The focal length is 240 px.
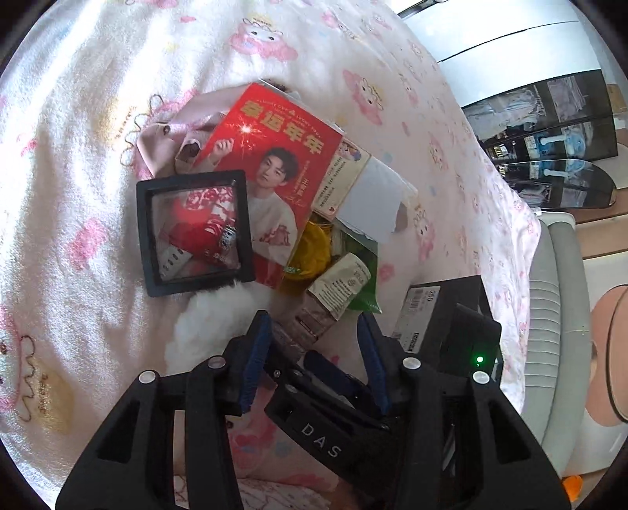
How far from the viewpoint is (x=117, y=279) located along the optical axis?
0.349 ft

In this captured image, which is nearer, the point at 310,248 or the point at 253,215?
the point at 253,215

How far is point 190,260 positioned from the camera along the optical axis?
140 mm

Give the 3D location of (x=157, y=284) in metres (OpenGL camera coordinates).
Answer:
(-0.088, -0.016, -0.117)

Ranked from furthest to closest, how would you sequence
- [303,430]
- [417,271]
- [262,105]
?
[417,271] → [262,105] → [303,430]

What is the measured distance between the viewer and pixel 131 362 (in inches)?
4.06

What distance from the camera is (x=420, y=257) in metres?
0.315

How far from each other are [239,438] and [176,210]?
6.68 inches

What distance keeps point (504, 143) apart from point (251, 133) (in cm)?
213.6

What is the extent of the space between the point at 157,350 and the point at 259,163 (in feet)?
0.462

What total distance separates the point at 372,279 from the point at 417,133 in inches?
12.59

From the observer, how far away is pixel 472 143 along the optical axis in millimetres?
735

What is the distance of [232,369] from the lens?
0.074 metres

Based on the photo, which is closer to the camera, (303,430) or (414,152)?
(303,430)

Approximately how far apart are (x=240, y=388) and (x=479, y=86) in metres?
2.000

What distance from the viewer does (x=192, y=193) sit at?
0.138 m

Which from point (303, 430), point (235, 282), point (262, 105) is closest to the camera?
point (303, 430)

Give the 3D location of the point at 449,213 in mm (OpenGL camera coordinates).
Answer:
(269, 84, -413)

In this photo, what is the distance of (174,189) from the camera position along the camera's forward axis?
12.3 cm

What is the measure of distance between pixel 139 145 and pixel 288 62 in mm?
177

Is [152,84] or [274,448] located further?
[274,448]

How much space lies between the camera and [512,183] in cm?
149.5

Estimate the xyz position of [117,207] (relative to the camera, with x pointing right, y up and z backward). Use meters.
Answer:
(-0.116, 0.029, -0.108)
